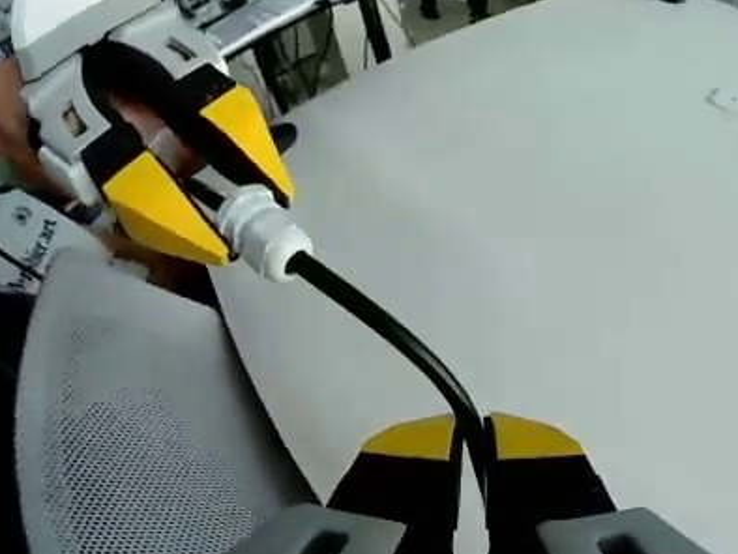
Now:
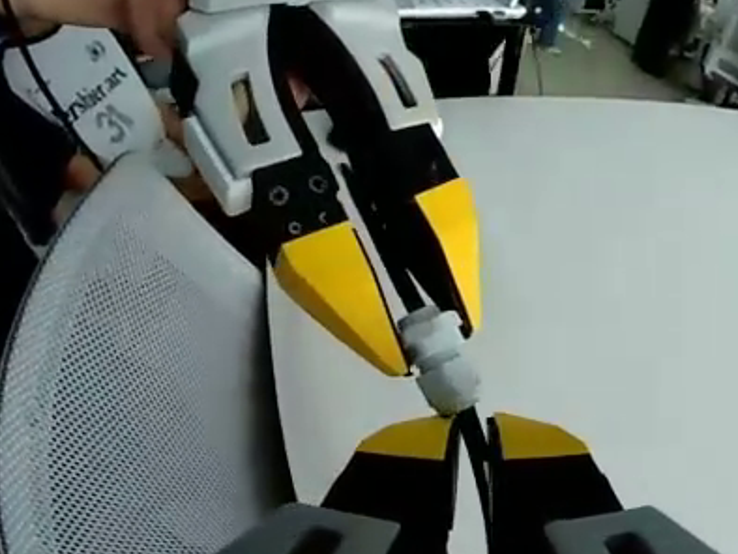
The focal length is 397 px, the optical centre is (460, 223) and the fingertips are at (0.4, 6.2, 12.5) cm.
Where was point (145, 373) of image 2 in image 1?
[137, 423]
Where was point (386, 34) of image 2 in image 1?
[168, 25]
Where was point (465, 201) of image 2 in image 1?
[248, 101]
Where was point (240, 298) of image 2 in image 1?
[202, 334]
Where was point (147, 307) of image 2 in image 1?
[120, 372]
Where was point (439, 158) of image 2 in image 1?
[220, 81]
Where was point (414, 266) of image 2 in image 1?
[218, 165]
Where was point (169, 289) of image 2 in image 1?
[135, 350]
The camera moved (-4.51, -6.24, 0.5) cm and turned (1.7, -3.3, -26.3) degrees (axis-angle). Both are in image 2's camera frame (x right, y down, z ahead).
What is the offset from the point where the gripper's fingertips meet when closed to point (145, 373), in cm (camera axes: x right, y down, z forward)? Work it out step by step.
In image 1: (137, 423)
Lens distortion: too large to triangulate
Estimated depth: about 17.1 cm
Right of the camera: about -19.2 cm
Down from the camera: about 9.1 cm
From the fingertips = (right, down, depth) - fingertips = (-19.2, 9.1, 17.1) - (0.4, 6.2, 12.5) = (-19.6, 2.9, 4.6) cm
Between the fingers? no
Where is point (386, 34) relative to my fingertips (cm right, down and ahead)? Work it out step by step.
In image 1: (168, 25)
Lens distortion: too large to triangulate
Estimated depth: about 13.5 cm
Right of the camera: about -2.8 cm
Down from the camera: about -7.1 cm
From the fingertips = (right, down, depth) - fingertips = (-2.8, -7.1, 13.5) - (0.4, 6.2, 12.5) = (-3.2, -13.3, 1.0) cm
Between the fingers? no
